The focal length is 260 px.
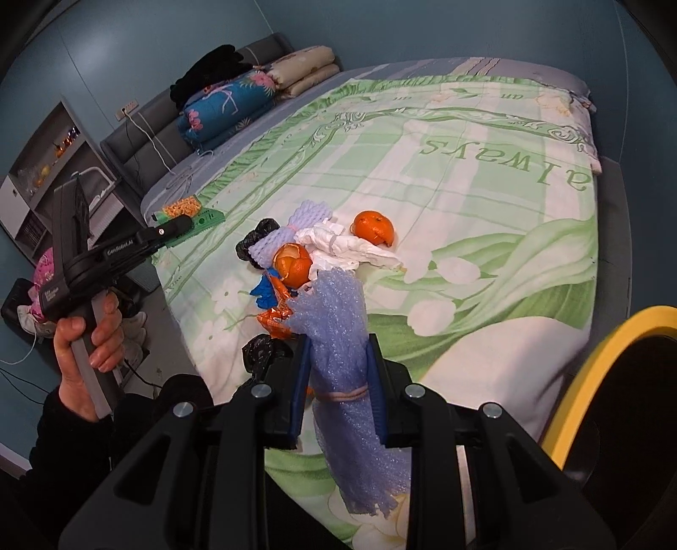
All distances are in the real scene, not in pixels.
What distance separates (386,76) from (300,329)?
145.6 centimetres

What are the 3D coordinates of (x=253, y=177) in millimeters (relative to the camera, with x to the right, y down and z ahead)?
(-252, -290, 709)

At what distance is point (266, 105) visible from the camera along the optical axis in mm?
1399

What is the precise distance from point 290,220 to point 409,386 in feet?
1.161

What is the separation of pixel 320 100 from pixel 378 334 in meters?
1.160

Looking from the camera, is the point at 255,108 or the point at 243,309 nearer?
the point at 243,309

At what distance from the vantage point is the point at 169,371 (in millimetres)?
991

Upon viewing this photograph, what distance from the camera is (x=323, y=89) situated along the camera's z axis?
1305 millimetres

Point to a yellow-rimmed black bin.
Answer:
(593,360)

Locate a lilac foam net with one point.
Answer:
(292, 231)

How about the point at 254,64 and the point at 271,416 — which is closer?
the point at 271,416

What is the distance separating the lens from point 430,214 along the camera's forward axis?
35.2cm

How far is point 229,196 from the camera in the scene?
69.5cm

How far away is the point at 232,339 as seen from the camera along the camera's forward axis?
33.8cm

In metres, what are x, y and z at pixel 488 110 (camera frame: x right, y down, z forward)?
(0.368, -0.403, 0.464)

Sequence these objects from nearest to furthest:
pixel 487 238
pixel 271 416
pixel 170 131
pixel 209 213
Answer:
pixel 271 416 < pixel 209 213 < pixel 487 238 < pixel 170 131

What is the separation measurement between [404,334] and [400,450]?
0.171 m

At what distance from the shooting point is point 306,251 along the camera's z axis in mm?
328

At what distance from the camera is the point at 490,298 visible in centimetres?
24.1
